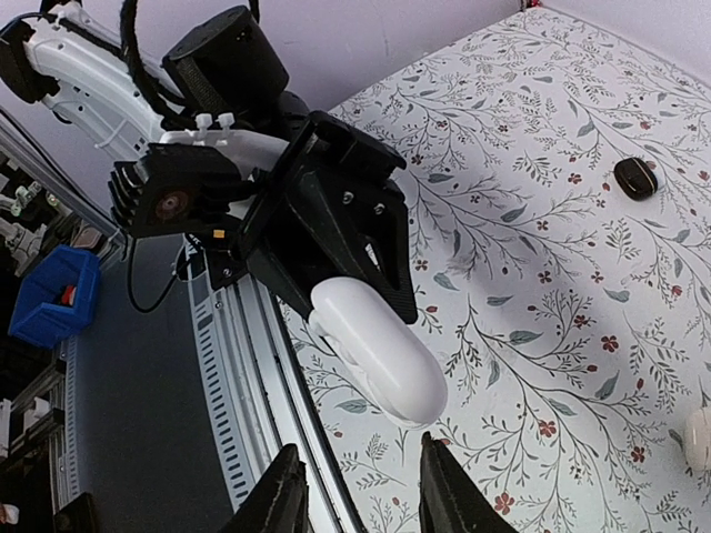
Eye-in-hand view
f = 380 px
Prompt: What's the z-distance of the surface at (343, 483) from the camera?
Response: 12.5 inches

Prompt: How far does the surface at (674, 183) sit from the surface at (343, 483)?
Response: 19.1 inches

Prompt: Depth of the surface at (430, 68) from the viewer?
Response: 23.5 inches

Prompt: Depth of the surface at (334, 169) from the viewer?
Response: 7.1 inches

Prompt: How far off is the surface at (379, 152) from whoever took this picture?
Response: 7.3 inches

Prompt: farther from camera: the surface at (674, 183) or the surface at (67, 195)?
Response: the surface at (67, 195)

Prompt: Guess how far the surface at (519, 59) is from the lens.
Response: 20.7 inches

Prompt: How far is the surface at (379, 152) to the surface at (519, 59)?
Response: 20.2 inches

